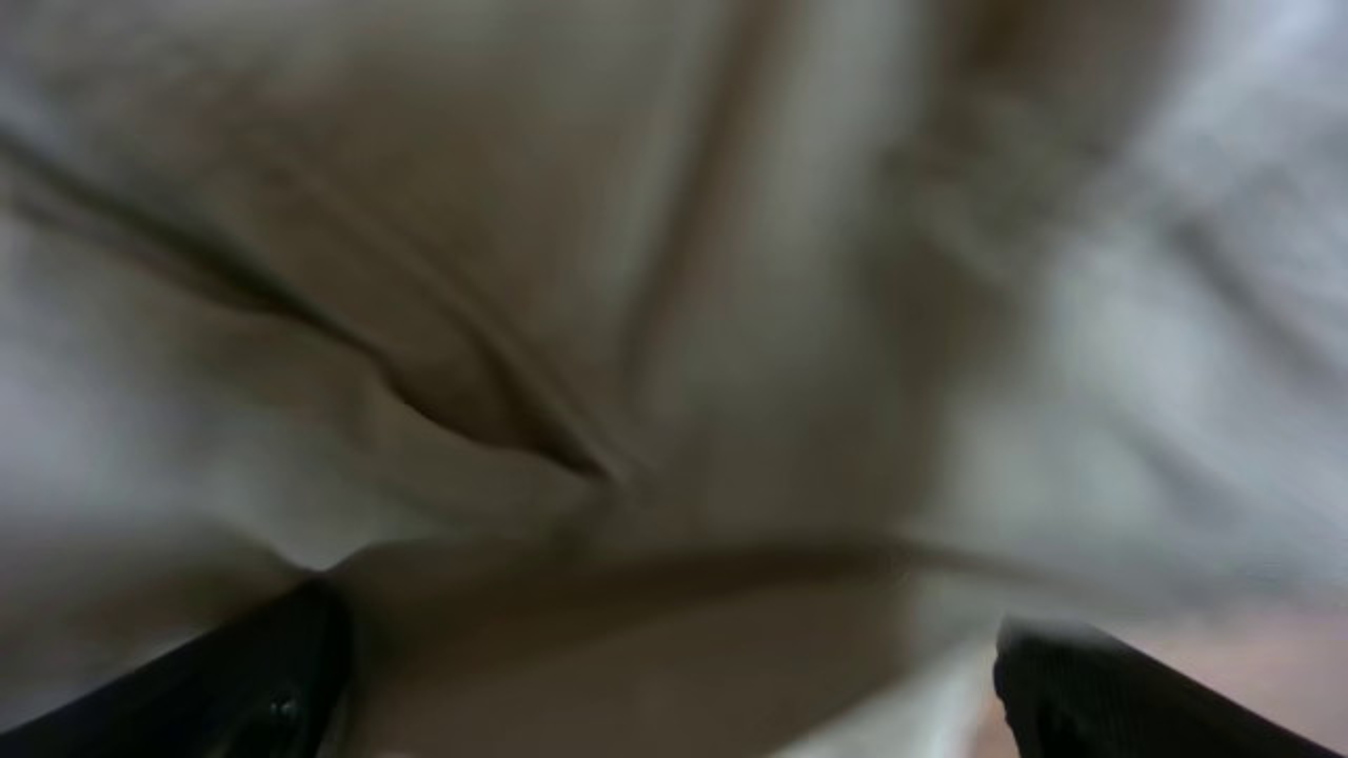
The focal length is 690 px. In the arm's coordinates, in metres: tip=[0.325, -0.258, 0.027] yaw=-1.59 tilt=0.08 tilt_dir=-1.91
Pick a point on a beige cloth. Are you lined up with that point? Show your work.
Beige cloth: at (780, 314)
Where the gripper would land: (668, 586)
Gap right in the picture ≈ 0.016 m
Gap up in the picture ≈ 0.038 m
Picture right, in the arm's axes = (cos(yaw), sin(yaw)) = (cos(-1.59), sin(-1.59)) = (-0.019, -1.000)
Picture up, in the arm's axes = (-sin(yaw), cos(yaw)) = (1.000, -0.019)
Move = gap right * picture right + gap up * picture up = 0.016 * (-0.019, -1.000) + 0.038 * (1.000, -0.019) = (0.038, -0.017) m
Target = tip + move = (0.325, -0.258) + (0.038, -0.017) = (0.363, -0.275) m
Length of the move = sqrt(0.038^2 + (-0.017)^2) = 0.042 m
Lined up (within 0.02 m)? 0.042 >= 0.02, so no
